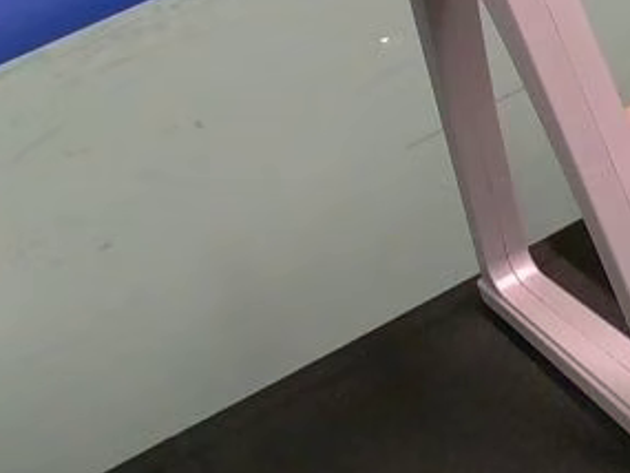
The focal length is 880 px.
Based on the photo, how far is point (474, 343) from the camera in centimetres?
37.6

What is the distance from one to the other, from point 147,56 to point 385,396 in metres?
0.334

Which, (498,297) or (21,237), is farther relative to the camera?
(21,237)

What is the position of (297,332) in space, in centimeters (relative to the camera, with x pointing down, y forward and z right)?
(7.7, 71.1, -1.3)

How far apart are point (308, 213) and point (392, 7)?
16.7 cm

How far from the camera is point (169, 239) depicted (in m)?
0.661

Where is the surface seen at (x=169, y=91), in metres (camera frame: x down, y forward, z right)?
(-0.102, 0.618, -0.102)

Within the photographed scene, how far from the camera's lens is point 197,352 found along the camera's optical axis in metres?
0.699

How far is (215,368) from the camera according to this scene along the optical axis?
2.318ft

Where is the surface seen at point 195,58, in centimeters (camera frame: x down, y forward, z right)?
(-12.5, 61.3, -8.3)

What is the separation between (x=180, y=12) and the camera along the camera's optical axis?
59.7 centimetres

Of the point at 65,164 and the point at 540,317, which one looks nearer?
the point at 540,317

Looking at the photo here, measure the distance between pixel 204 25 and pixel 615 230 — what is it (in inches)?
16.89

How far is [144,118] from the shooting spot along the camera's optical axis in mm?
621

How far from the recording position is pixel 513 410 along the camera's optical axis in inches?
13.15

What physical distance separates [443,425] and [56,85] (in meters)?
0.385

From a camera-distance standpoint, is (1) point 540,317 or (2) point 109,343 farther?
(2) point 109,343

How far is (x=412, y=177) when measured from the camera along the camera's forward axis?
0.681 m

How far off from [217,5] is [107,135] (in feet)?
0.393

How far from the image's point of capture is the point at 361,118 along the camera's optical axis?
656mm

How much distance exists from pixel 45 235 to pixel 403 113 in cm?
27.7
